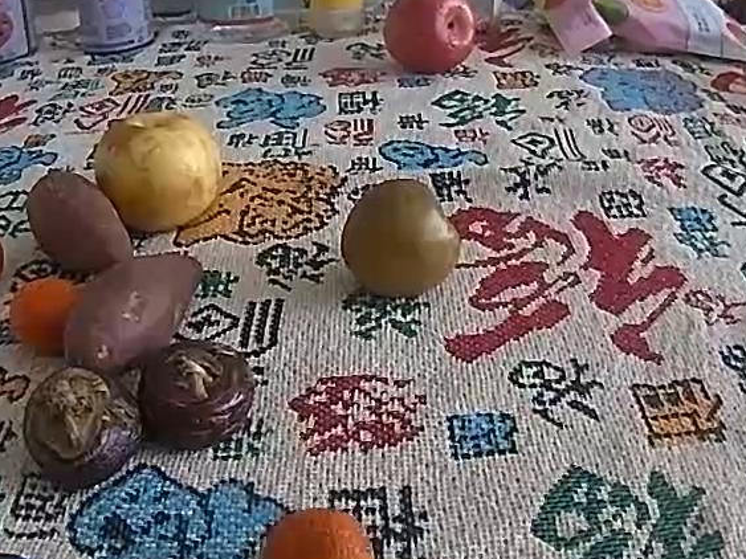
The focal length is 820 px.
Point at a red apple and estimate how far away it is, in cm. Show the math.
Location: (428, 32)
Endpoints: (384, 28), (475, 28)
Size in the image = 475 − 384 = 91 px
Actual size ≈ 6.6 cm
Depth = focal length × actual size / size in the image = 820 × 6.6 / 91 = 59.5 cm
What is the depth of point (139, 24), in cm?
64.6
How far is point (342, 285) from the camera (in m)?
0.361
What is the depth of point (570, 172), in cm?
42.7
